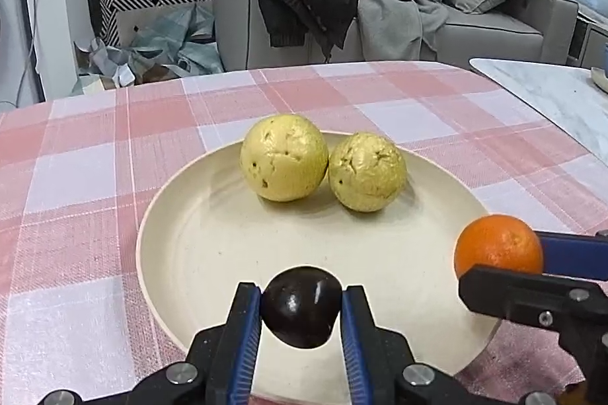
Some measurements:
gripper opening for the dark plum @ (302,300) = 2.3 cm
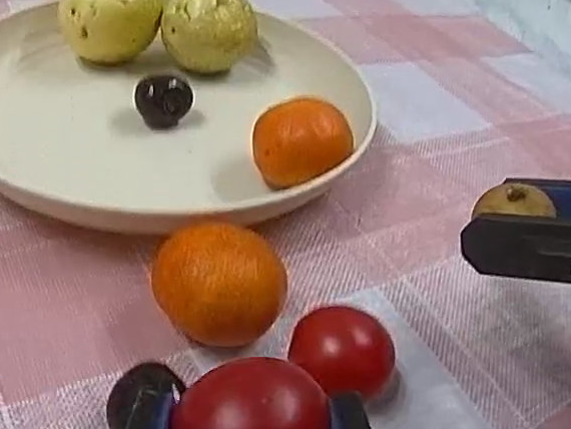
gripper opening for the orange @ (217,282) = 3.9 cm
